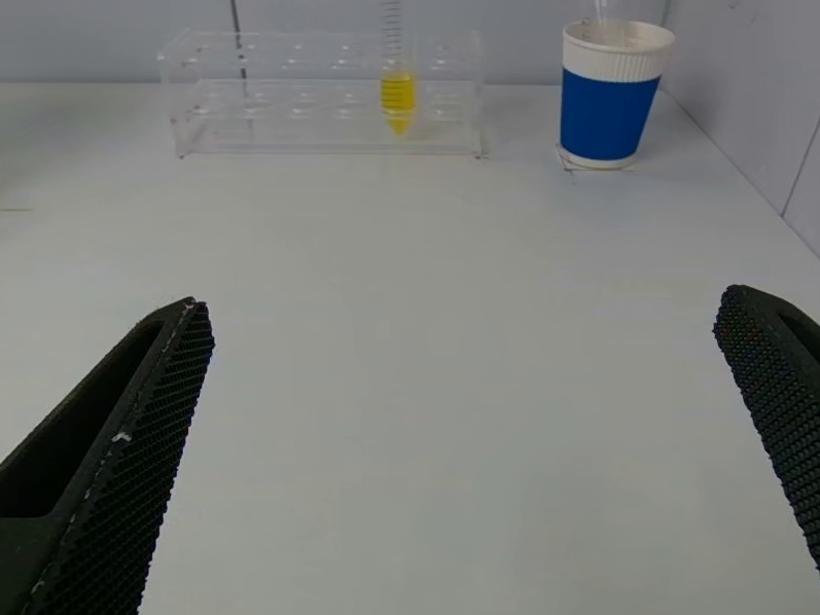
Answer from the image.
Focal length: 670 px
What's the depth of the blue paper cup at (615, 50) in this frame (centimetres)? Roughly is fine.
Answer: about 44 centimetres
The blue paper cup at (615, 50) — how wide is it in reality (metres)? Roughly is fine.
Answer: about 0.06 metres
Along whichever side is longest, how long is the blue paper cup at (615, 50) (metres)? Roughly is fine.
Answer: about 0.11 metres
